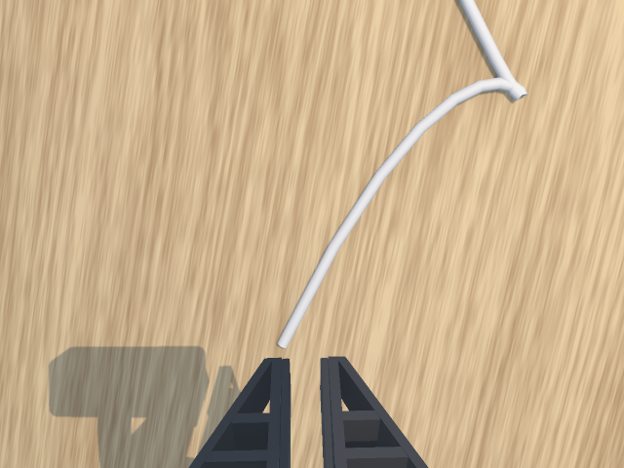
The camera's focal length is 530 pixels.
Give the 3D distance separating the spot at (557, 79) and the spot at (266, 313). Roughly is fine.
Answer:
The segment joining the spot at (557, 79) and the spot at (266, 313) has a length of 19 centimeters.
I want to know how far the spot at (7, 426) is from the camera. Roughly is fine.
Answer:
The spot at (7, 426) has a depth from the camera of 31 centimeters.
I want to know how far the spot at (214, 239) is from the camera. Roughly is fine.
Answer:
Relative to the camera, the spot at (214, 239) sits at a depth of 28 centimeters.
